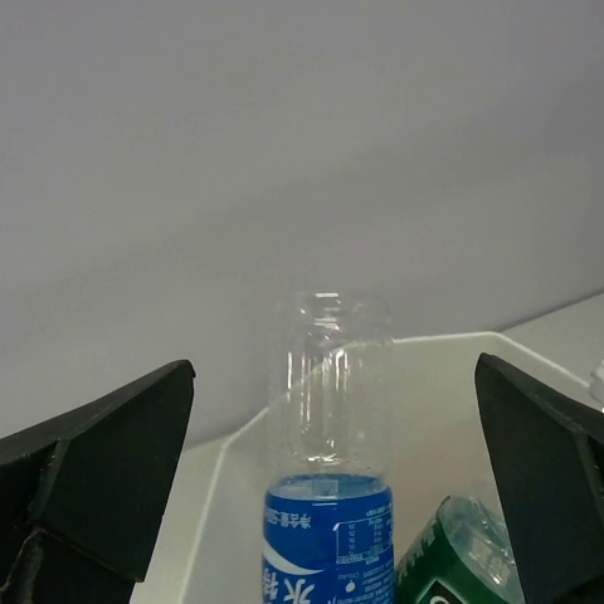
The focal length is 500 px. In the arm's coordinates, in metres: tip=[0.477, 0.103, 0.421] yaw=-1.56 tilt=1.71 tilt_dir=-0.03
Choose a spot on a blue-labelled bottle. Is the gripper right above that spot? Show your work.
Blue-labelled bottle: at (327, 554)
Going straight down, the gripper lands at: (420, 553)
Gap right in the image ≈ -0.034 m
Gap up in the image ≈ -0.011 m
Image right, in the arm's axes = (cos(yaw), sin(yaw)) = (cos(-1.56), sin(-1.56)) = (0.011, -1.000)
Image up, in the arm's axes = (-sin(yaw), cos(yaw)) = (1.000, 0.011)
Move = gap right × image right + gap up × image up = -0.034 × (0.011, -1.000) + (-0.011) × (1.000, 0.011) = (-0.011, 0.034) m
Goal = tip + move = (0.477, 0.103) + (-0.011, 0.034) = (0.466, 0.137) m
Length of the move = √((-0.011)² + 0.034²) = 0.036 m
Lined up (within 0.02 m)? 0.036 ≥ 0.02, so no
